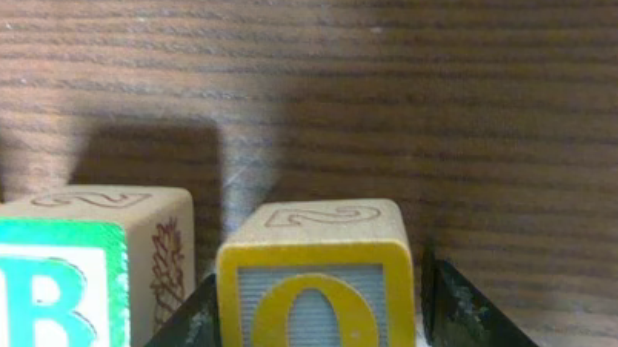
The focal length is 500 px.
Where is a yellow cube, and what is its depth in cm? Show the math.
Position in the image: (312, 266)
Opposite edges: (221, 309), (414, 302)
Apparent size = sqrt((414 - 221)^2 + (309 - 302)^2) = 193 px
True size: about 3.0 cm
Depth = focal length * true size / apparent size = 500 * 3.0 / 193 = 7.8 cm
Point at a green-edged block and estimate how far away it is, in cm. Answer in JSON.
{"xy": [42, 284], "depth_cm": 8.0}
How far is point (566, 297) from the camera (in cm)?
10.0
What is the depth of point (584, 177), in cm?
9.9
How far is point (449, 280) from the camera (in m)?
0.084
